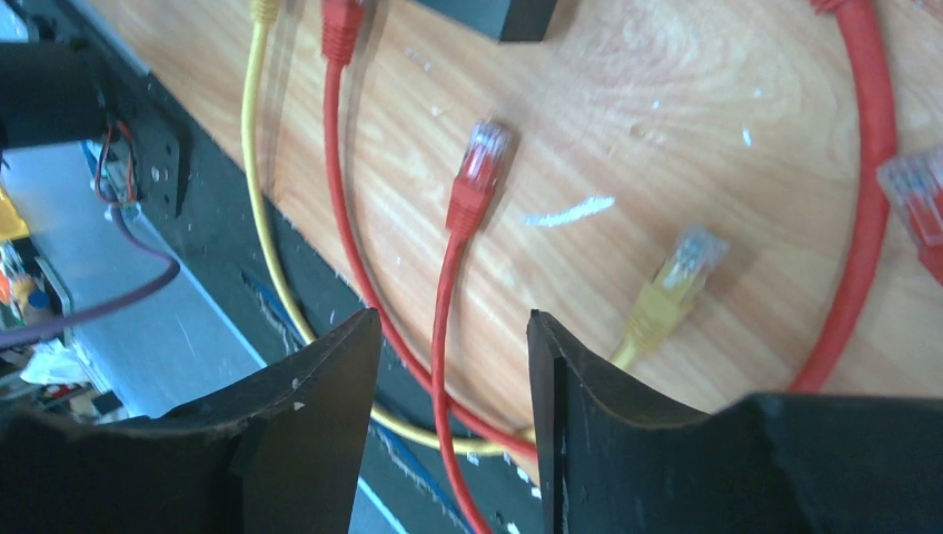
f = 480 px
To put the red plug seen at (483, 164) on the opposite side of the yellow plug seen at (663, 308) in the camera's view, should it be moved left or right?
right
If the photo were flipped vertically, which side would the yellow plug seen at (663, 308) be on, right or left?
right
